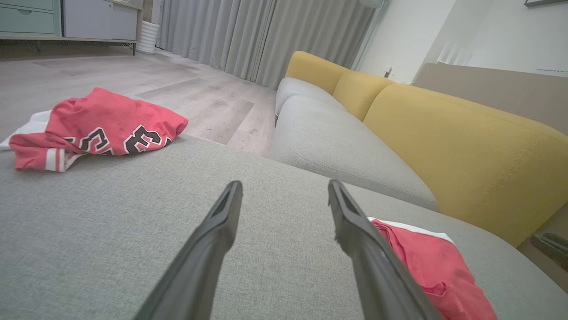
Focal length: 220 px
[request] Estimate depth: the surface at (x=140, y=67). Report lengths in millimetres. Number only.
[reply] 2082
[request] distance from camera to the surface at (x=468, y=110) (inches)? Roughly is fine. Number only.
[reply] 32
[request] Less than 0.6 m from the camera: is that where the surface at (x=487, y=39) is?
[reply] no
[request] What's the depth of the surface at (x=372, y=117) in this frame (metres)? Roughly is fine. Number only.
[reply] 1.53
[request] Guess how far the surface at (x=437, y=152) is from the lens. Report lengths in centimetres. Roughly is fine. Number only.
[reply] 86
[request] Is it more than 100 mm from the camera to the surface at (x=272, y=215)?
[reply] yes
